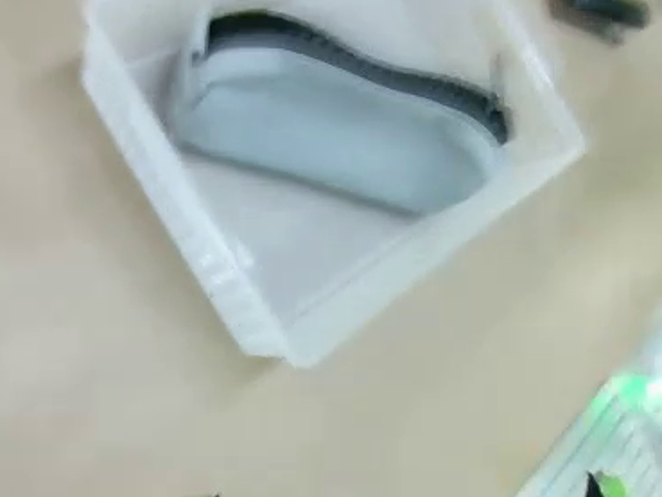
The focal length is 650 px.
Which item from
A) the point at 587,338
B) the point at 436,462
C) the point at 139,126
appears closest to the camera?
the point at 139,126

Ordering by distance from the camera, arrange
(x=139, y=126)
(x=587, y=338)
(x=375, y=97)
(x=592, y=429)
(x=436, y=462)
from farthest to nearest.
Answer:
(x=592, y=429), (x=587, y=338), (x=436, y=462), (x=375, y=97), (x=139, y=126)

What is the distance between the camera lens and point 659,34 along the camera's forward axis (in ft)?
2.305

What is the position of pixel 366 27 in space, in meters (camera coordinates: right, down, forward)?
(0.026, -0.165, 0.467)

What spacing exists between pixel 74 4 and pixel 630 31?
0.589 m

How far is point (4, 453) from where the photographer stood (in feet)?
0.972

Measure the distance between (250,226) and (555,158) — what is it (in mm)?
217

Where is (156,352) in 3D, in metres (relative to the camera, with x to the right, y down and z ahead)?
(-0.097, 0.057, 0.350)

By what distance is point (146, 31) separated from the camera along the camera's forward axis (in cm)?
35.1

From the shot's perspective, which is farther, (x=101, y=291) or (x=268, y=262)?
(x=268, y=262)

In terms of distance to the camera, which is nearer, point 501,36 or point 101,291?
point 101,291

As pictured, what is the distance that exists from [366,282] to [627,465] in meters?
0.540

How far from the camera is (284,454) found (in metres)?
0.373

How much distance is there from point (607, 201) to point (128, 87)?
0.451m

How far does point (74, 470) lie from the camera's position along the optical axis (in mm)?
312

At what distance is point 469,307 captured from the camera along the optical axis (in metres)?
0.465

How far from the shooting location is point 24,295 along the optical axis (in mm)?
320

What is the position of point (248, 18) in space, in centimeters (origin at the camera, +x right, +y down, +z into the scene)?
(-4.8, -13.2, 35.7)

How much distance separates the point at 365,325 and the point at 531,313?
0.511 ft

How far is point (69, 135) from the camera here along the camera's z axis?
1.150ft

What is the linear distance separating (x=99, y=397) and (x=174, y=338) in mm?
55

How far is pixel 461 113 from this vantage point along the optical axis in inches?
15.21

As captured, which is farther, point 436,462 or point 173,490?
point 436,462
